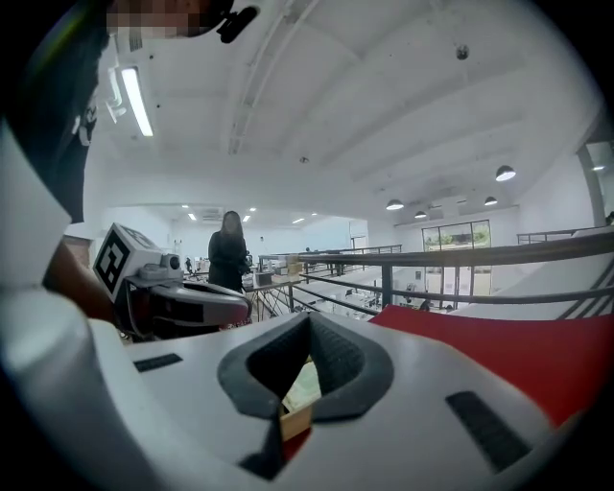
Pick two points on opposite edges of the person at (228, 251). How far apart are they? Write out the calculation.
True size ≈ 42.2 cm
Opposite edges: (208, 251), (247, 251)
Size in pixels = 247 - 208 = 39 px
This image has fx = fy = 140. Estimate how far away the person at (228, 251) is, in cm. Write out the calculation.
Distance = focal length · true size / size in pixels = 140 · 42.2 / 39 = 151.5 cm
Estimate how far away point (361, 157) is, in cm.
373.8
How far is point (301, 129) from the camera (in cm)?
275.0
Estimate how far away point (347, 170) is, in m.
4.38
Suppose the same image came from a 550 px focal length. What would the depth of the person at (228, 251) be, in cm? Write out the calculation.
Distance = focal length · true size / size in pixels = 550 · 42.2 / 39 = 595.1 cm
